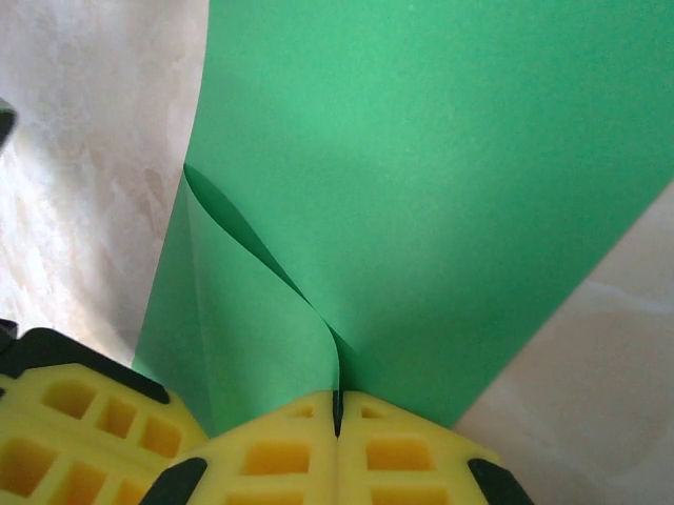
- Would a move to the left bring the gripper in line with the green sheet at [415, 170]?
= no
